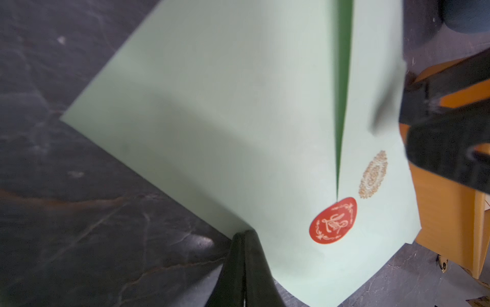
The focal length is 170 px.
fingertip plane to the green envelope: 0.9 centimetres
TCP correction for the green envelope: Left 0.7 centimetres, up 7.1 centimetres
